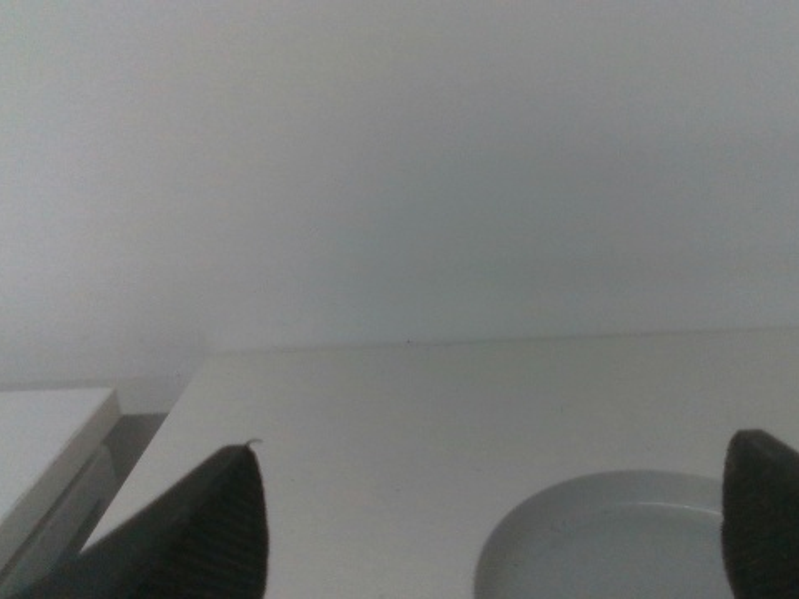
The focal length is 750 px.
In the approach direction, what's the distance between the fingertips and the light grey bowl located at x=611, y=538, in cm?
23.7 centimetres

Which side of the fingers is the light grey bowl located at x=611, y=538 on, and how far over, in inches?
right: 2.9 inches

